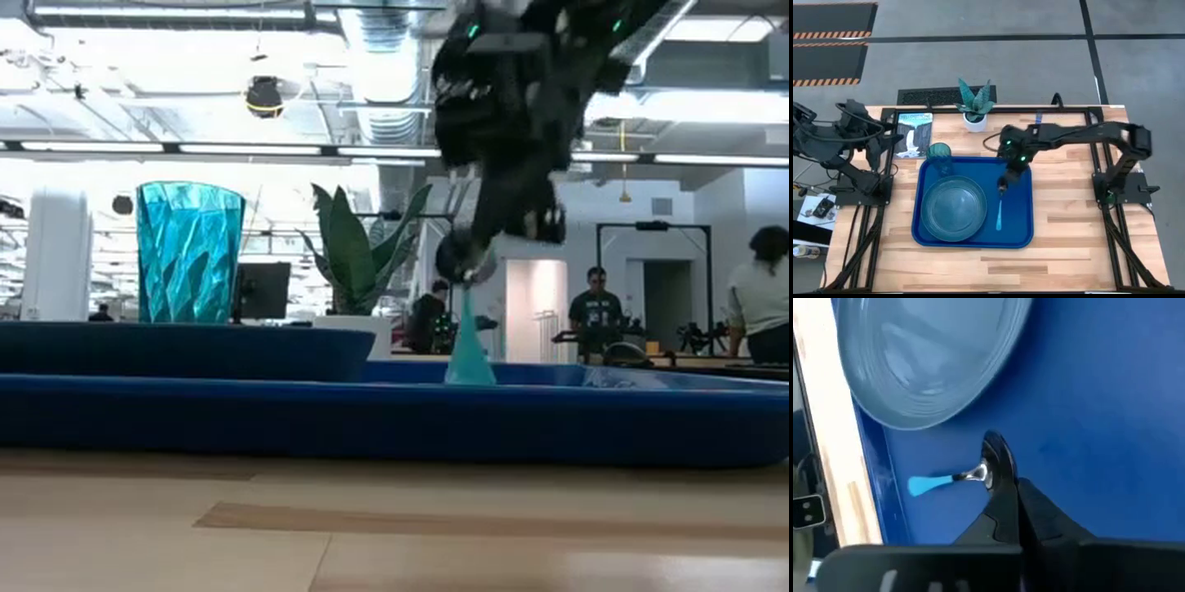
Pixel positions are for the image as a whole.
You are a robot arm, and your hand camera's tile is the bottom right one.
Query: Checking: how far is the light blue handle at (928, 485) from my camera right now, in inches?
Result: It's about 11.1 in away.
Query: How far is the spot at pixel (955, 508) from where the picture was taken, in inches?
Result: Somewhere near 10.7 in.
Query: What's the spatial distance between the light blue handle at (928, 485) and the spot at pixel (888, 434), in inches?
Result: approx 3.5 in
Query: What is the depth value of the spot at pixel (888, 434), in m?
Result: The spot at pixel (888, 434) sits about 0.320 m away.
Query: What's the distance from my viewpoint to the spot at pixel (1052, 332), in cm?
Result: 21.6 cm.
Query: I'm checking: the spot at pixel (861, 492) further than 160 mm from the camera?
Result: Yes.
